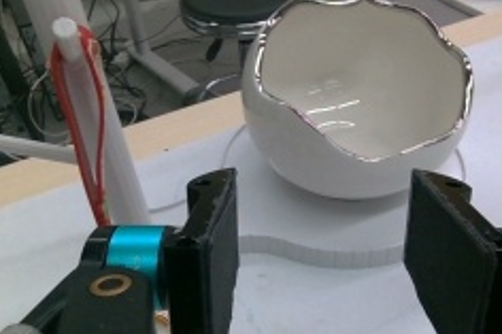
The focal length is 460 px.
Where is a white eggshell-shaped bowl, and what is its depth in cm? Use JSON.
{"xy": [358, 77], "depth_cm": 32.5}
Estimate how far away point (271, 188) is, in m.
0.30
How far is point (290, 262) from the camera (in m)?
0.27
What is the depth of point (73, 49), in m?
0.16
